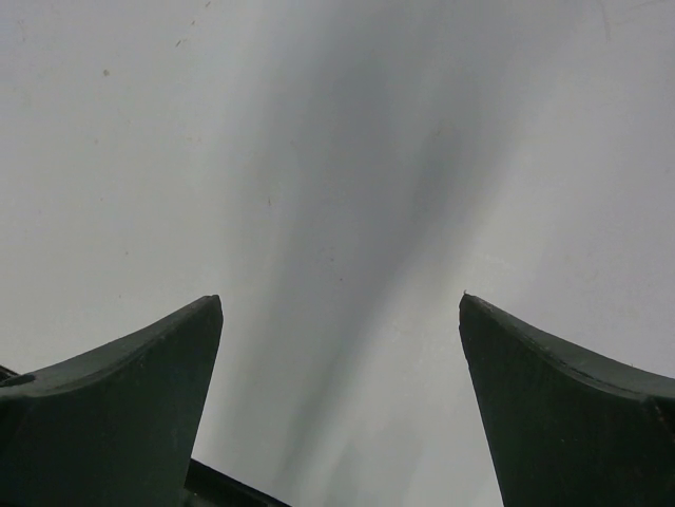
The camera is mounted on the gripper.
Relative to the camera, point x=421, y=56 sits at a depth of 0.26m.
The distance from point x=485, y=49 to point x=577, y=199 is 0.11m.
Point x=464, y=429 lies at roughly 0.28m from the camera.
